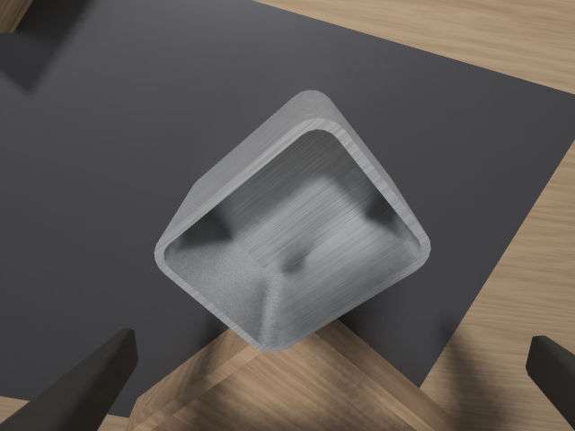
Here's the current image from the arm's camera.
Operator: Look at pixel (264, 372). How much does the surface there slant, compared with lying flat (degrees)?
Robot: 0
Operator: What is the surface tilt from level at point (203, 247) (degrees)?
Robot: 90
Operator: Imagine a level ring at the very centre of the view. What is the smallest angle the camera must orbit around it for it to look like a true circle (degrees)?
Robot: 27
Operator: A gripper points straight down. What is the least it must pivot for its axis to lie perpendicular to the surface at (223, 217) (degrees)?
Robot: 0
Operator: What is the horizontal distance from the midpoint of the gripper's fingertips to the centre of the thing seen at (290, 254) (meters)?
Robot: 0.016
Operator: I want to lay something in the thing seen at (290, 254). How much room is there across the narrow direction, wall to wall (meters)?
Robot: 0.058
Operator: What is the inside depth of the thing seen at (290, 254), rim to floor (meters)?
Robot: 0.047
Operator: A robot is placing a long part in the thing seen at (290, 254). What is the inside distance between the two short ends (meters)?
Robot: 0.072
